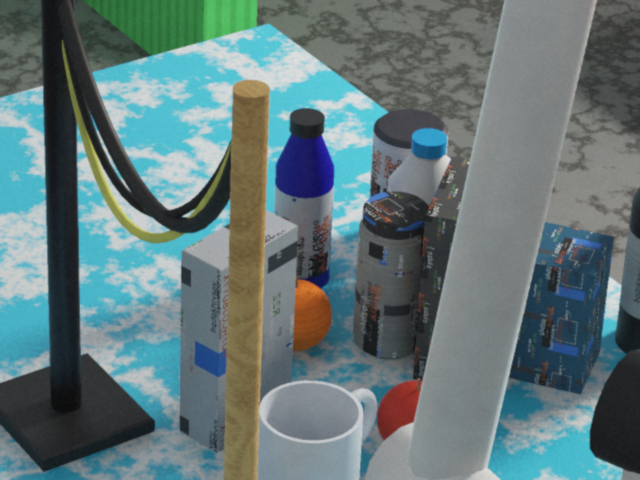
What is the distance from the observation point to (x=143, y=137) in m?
2.345

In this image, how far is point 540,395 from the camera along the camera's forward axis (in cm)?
201.5

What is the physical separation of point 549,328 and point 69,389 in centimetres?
39.5

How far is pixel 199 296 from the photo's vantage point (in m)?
1.867

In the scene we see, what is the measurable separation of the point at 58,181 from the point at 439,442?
0.369m

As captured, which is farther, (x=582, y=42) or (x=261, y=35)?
(x=261, y=35)

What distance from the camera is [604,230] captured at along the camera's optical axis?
141.04 inches

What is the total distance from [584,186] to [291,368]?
1777 mm

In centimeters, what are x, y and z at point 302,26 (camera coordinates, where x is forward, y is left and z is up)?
(408.7, 2.9, 35.9)

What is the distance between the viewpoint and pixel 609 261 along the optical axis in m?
2.011

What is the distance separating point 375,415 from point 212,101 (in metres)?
0.584

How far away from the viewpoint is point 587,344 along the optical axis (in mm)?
1994

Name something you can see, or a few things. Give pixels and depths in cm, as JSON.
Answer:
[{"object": "bottle", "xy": [307, 193], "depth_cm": 207.5}, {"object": "mug", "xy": [313, 422], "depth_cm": 190.4}]

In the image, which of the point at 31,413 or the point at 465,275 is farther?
the point at 31,413

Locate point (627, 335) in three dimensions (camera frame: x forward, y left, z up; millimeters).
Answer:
(2062, -261, -81)

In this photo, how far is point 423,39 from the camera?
13.337 feet

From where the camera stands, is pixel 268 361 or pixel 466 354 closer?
pixel 466 354

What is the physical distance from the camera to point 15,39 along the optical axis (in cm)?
400.9
